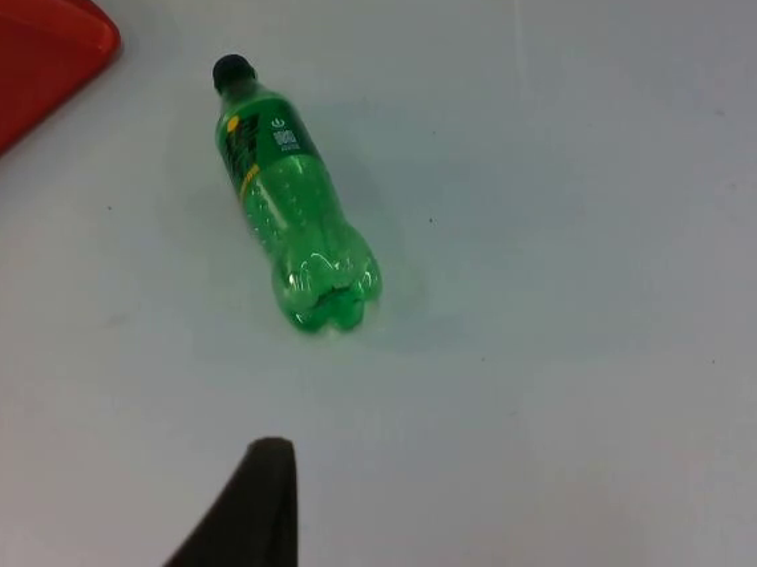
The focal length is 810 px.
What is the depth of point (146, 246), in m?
0.525
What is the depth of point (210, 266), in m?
0.510
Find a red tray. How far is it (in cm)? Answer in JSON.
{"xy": [5, 41], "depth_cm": 67.7}
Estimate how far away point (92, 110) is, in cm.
62.0
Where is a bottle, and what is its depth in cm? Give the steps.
Position in the image: (324, 264)
Endpoints: (245, 214), (326, 171)
Apparent span = √((326 - 245)² + (214 - 171)²) = 92 px
Real span ≈ 5.6 cm
Depth = focal length × real span / apparent span = 810 × 5.6 / 92 = 49.3 cm
